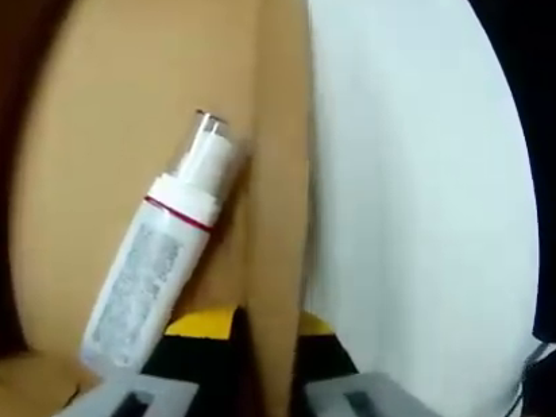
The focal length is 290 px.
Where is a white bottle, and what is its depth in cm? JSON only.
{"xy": [162, 246], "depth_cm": 9.9}
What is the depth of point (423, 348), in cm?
12.5
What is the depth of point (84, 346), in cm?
8.8
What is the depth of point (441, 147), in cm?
15.0
